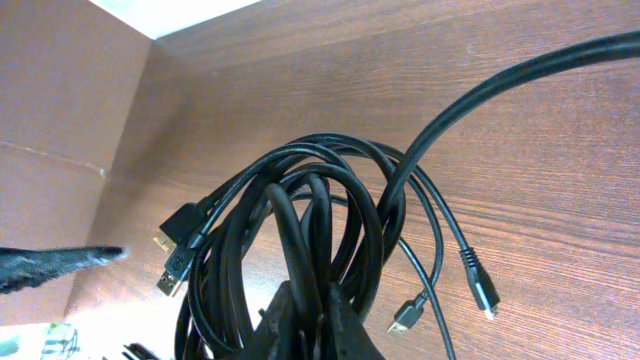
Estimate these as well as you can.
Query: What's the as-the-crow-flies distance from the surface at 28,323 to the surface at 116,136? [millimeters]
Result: 506
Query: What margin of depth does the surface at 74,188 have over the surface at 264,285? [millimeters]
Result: 348
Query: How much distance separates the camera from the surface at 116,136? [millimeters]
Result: 901
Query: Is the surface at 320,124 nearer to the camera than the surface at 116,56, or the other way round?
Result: surface at 320,124
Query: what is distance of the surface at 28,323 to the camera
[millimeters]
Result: 785
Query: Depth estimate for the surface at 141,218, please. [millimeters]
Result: 739
